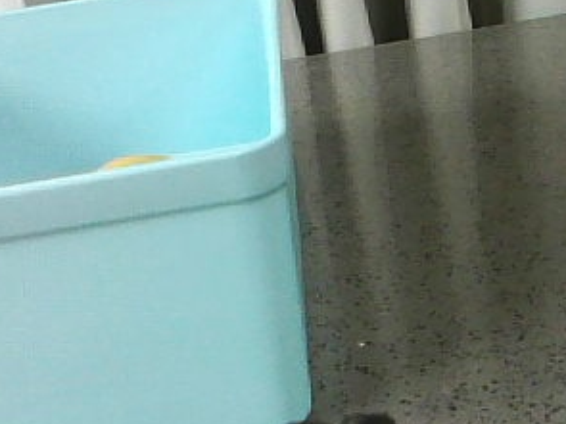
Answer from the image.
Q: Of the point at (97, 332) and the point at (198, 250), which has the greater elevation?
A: the point at (198, 250)
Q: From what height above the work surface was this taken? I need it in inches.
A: 7.5 inches
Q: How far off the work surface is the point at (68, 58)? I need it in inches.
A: 2.8 inches
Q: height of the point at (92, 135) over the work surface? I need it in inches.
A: 0.9 inches
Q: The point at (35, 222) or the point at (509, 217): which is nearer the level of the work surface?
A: the point at (509, 217)
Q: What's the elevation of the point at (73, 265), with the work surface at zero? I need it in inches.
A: 3.2 inches
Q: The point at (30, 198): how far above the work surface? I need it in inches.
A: 4.1 inches
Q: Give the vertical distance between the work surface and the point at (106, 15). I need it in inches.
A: 3.6 inches
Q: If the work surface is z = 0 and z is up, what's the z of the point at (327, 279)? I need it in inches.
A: 0.0 inches
